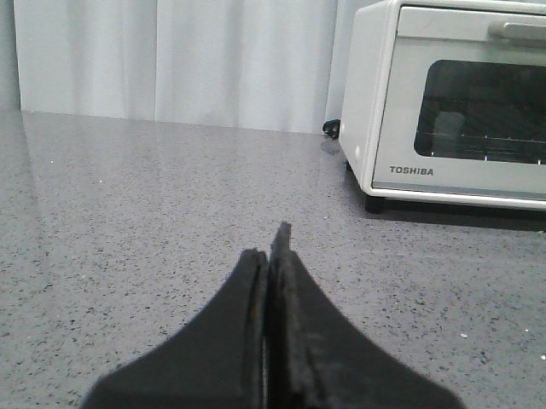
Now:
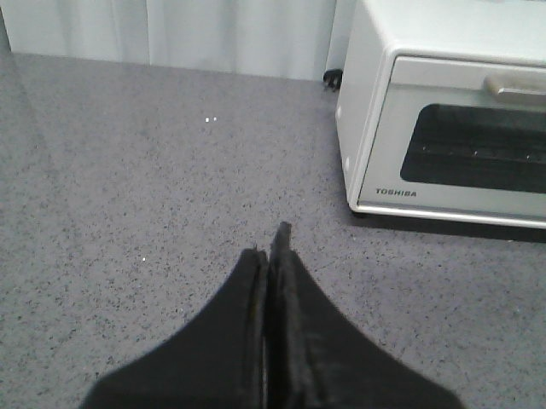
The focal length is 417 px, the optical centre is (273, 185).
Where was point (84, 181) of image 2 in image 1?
[77, 183]
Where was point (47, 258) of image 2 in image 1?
[26, 232]
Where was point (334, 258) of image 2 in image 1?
[351, 239]
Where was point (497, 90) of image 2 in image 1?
[503, 25]
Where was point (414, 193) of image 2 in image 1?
[430, 171]
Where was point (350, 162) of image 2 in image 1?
[360, 148]
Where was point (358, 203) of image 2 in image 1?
[372, 185]
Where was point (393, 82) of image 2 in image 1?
[400, 34]
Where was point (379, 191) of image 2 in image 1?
[393, 169]
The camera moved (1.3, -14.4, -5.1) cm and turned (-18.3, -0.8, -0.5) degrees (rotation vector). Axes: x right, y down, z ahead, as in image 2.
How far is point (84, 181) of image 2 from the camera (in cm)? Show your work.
Same point in image 1: (77, 183)
Lens distortion: small
Corrected for the turn = (77, 183) rotated by (18.3, 0.8, 0.5) degrees = (74, 44)
Parallax in y = 44 - 181 = -137 px
Pixels from centre = 44 - 185 = -141 px
Depth = (focal length × move down - pixels from centre × move ahead) / parallax = (417 × (-14.4) - (-141) × (-5.1)) / (-137) = (-6004.8 - 719.1) / (-137) = -6723.9 / (-137) = 49.1 cm
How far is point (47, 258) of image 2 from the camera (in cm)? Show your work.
Same point in image 1: (26, 232)
Lens distortion: small
Corrected for the turn = (26, 232) rotated by (18.3, 0.8, 0.5) degrees = (30, 95)
Parallax in y = 95 - 258 = -163 px
Pixels from centre = 95 - 185 = -90 px
Depth = (focal length × move down - pixels from centre × move ahead) / parallax = (417 × (-14.4) - (-90) × (-5.1)) / (-163) = (-6004.8 - 459) / (-163) = -6463.8 / (-163) = 39.7 cm
